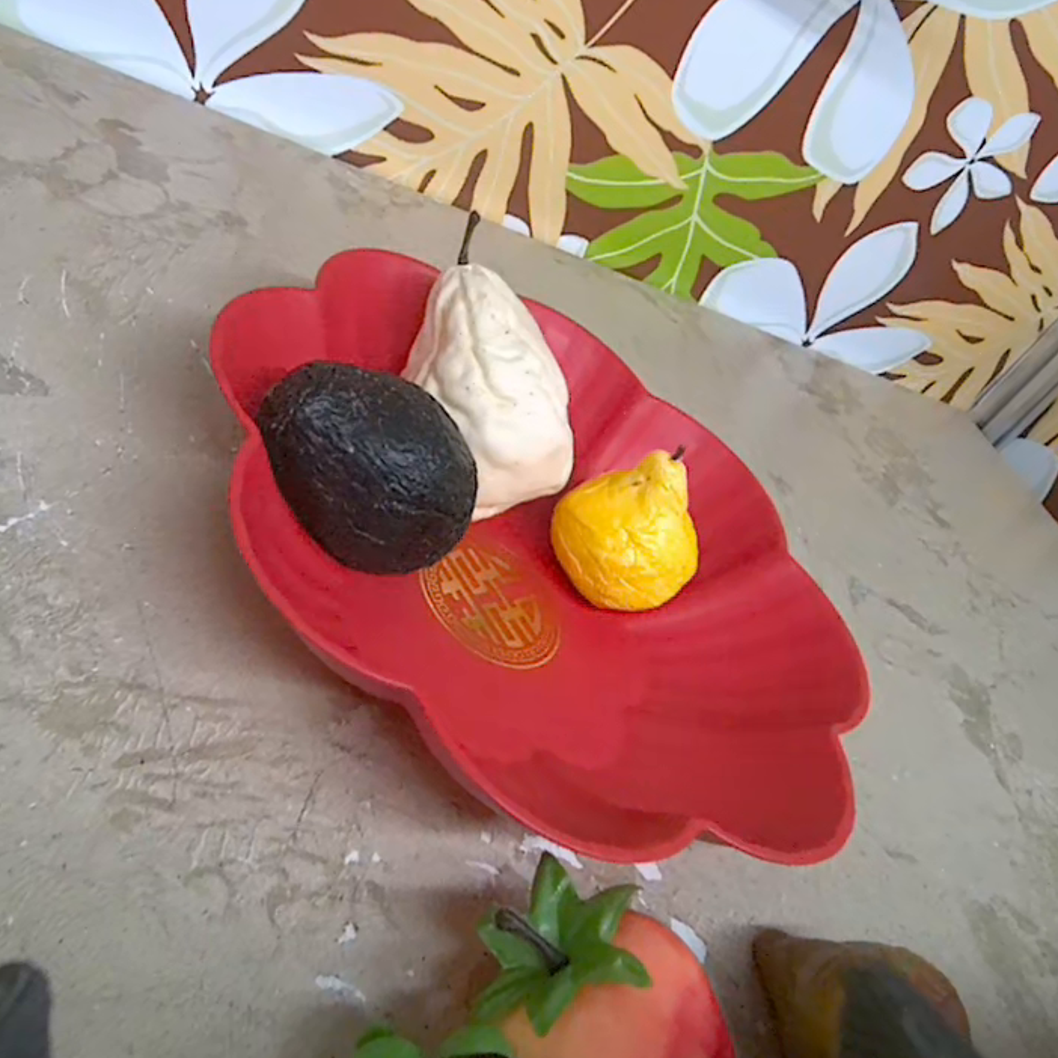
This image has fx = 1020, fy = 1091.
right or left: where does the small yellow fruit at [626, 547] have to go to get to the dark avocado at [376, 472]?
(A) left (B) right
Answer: (A) left
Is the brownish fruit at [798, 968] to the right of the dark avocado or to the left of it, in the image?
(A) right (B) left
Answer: (A) right
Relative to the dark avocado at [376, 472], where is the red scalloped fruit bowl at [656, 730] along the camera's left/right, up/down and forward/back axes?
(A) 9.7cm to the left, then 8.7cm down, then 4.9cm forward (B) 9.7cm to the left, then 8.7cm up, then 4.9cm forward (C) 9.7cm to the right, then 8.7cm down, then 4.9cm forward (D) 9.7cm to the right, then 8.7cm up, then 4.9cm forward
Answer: (C) 9.7cm to the right, then 8.7cm down, then 4.9cm forward
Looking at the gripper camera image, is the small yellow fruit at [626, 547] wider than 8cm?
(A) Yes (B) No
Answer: (B) No
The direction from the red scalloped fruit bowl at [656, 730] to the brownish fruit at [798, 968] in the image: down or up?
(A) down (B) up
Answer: (A) down
